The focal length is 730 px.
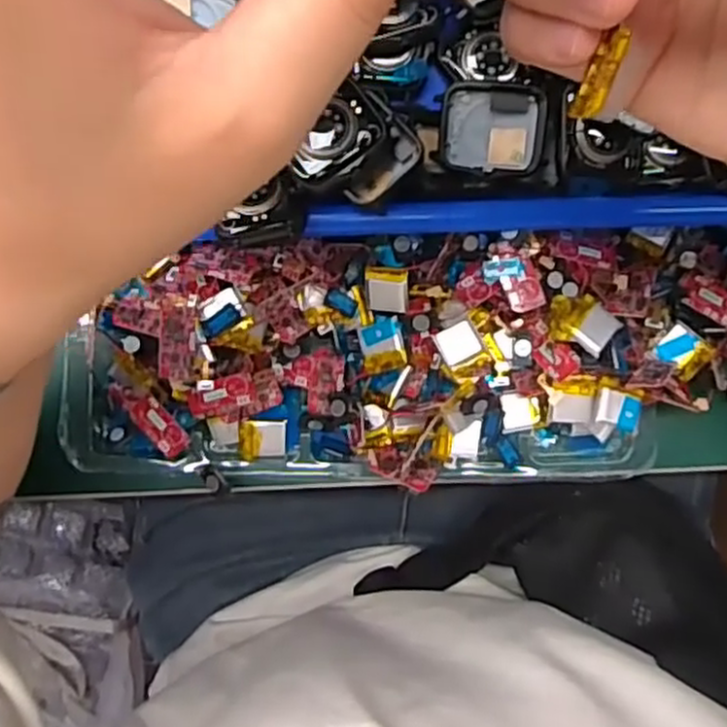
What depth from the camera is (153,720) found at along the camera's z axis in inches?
13.08

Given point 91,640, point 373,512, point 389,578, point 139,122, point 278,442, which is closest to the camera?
point 139,122

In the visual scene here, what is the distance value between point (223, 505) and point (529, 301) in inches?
12.52

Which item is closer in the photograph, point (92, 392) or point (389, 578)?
point (92, 392)

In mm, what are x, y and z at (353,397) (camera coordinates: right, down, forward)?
(-5, 15, 324)

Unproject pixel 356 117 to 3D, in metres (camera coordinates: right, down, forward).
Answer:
(-0.003, -0.094, 0.282)

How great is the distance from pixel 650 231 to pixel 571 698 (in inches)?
7.71

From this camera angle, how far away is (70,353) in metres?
0.328

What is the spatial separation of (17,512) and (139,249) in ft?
2.731

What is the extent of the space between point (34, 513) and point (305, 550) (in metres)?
0.501

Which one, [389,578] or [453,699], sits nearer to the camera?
[453,699]

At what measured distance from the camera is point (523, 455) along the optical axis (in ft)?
1.058

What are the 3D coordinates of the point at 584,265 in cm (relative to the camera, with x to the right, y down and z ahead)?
(9.3, -4.1, 30.8)

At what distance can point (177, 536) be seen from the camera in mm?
546

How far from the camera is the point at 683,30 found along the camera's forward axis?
0.168 meters

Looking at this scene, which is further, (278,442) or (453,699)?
(278,442)

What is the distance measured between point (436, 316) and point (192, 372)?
10.6 centimetres

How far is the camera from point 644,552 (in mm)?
425

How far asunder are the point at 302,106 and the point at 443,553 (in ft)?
1.241

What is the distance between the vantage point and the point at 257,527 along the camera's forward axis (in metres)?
0.521

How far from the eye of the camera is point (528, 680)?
0.305 metres

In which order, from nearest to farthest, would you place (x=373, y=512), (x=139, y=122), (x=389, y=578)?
(x=139, y=122) → (x=389, y=578) → (x=373, y=512)

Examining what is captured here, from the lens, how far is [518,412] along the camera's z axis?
0.327 metres
